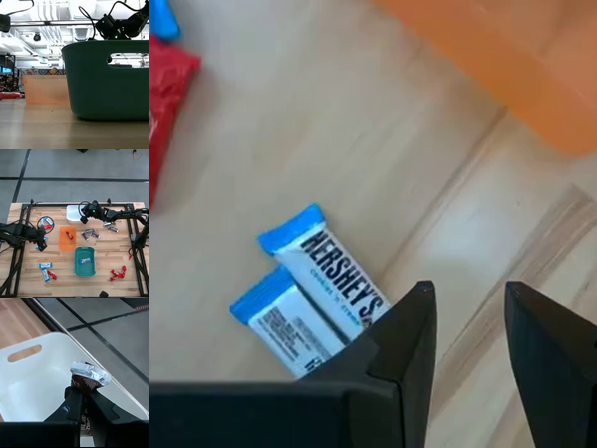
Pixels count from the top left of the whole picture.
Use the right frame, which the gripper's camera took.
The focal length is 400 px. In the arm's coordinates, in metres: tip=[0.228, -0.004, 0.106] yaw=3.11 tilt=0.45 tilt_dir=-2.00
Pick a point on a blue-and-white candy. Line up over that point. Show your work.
Blue-and-white candy: at (316, 302)
Where the gripper would land: (416, 276)
Gap right in the image ≈ -0.053 m
Gap up in the image ≈ -0.013 m
Image right, in the arm's axes = (cos(yaw), sin(yaw)) = (cos(3.11), sin(3.11)) = (-1.000, 0.032)
Image up, in the arm's axes = (-sin(yaw), cos(yaw)) = (-0.032, -1.000)
Move = gap right * image right + gap up * image up = -0.053 * (-1.000, 0.032) + (-0.013) * (-0.032, -1.000) = (0.053, 0.011) m
New position = tip + move = (0.228, -0.004) + (0.053, 0.011) = (0.281, 0.007) m
Distance to move = sqrt(0.053^2 + 0.011^2) = 0.054 m
Lined up before moving (within 0.02 m)? 0.054 >= 0.02, so no
